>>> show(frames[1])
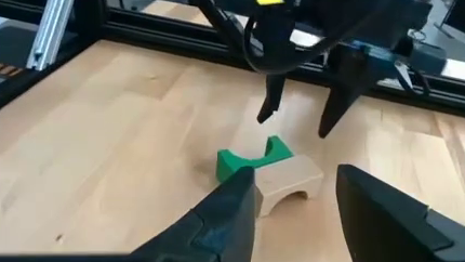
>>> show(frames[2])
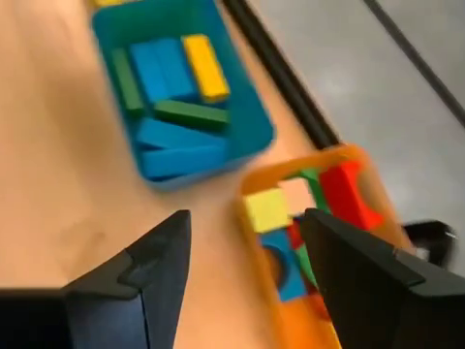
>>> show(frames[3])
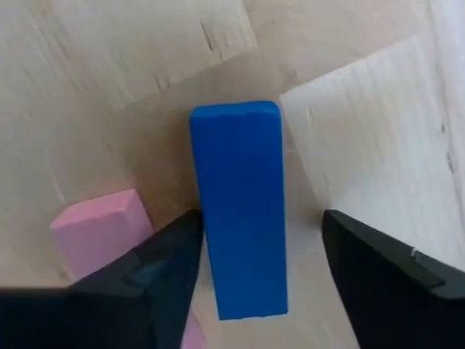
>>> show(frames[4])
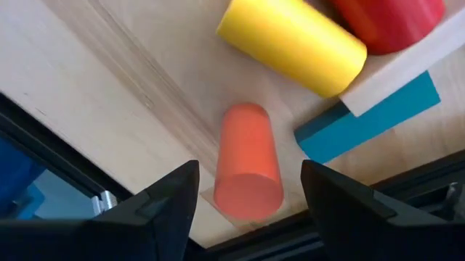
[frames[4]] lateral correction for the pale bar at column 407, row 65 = Right.
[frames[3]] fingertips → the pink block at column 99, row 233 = 53 millimeters.
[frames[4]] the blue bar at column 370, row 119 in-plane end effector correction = Right by 62 millimeters, up by 18 millimeters.
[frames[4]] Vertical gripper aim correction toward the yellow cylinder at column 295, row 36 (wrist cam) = Up.
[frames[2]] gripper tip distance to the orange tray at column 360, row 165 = 217 millimeters.
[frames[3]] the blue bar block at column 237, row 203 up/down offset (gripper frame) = Up by 18 millimeters.
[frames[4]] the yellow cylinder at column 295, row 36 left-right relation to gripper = Right.
